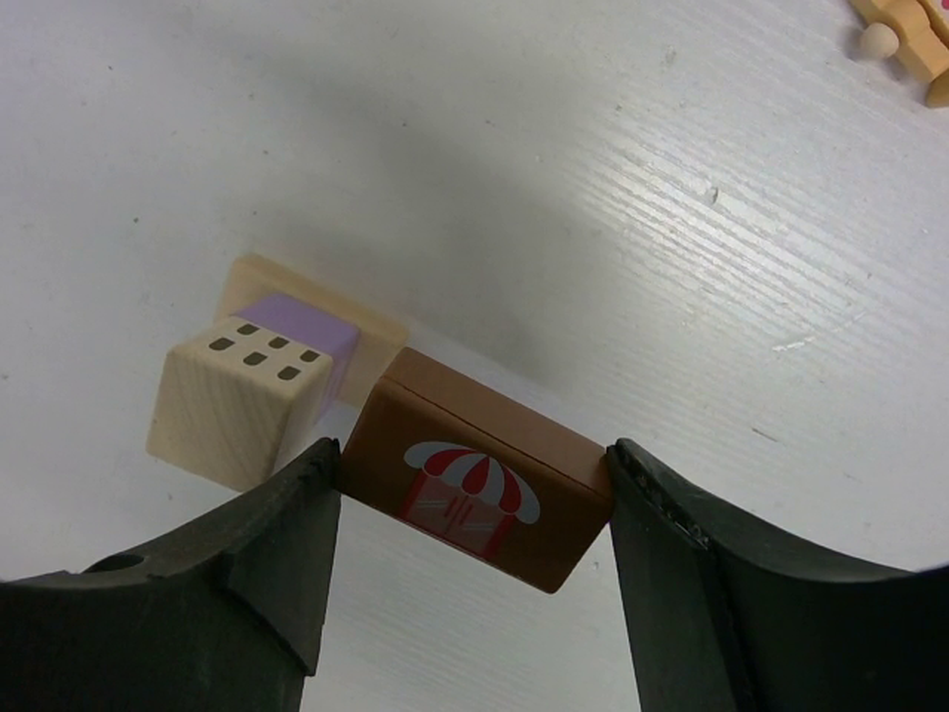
After a left-right flip of the image, is the dark brown block at (x=447, y=456) to the right or left of the pale block at (x=242, y=386)?
=> left
Which direction, left or right from the camera's perspective, does the pale block at (x=242, y=386) travel if someone pushes it directly away from the dark brown block at (x=447, y=456)?
=> left
